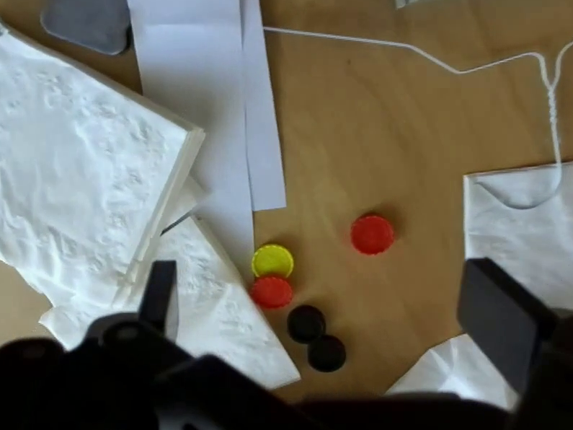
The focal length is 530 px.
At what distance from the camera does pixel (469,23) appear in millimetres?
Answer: The depth is 355 mm.
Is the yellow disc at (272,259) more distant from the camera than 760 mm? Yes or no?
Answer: No.
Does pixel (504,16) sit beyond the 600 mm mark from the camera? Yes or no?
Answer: No.
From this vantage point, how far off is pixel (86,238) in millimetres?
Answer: Depth: 374 mm.
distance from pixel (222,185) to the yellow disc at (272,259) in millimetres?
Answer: Roughly 70 mm in a straight line.
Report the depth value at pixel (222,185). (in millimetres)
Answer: It's 388 mm away.
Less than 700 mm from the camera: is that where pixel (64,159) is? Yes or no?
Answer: Yes.
